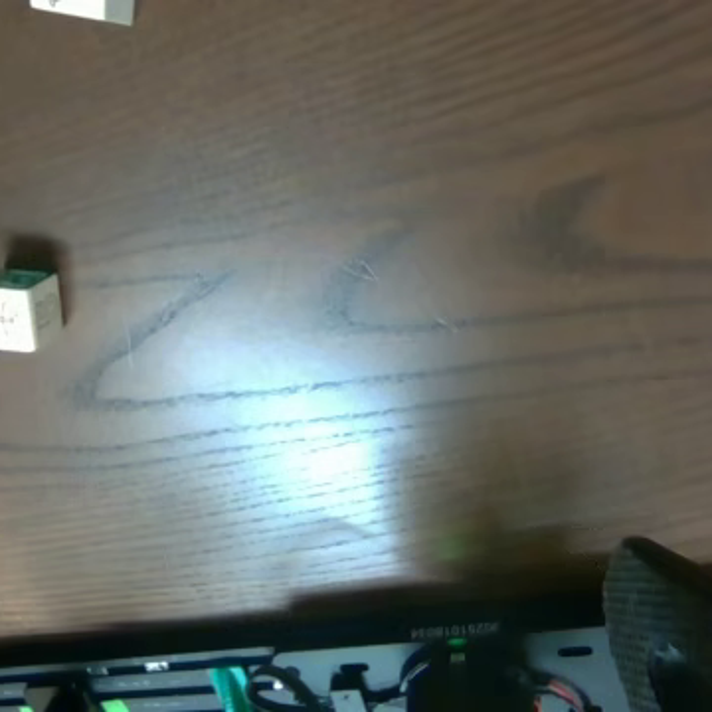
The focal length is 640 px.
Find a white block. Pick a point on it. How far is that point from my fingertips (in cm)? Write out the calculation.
Where the fingertips would meet: at (281, 588), depth ≈ 9.5 cm
White block: at (14, 295), depth ≈ 28.6 cm
Ahead = object depth − fingertip depth = 28.6 − 9.5 = 19.1 cm
Right of the fingertips ≈ -11.9 cm
Down from the fingertips ≈ -6.0 cm
Distance = √(ahead² + right² + down²) = √(19.1² + (-11.9)² + (-6.0)²) = 23.3 cm
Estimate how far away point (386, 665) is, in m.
0.33
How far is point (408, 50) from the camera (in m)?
0.25
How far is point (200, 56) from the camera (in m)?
0.26
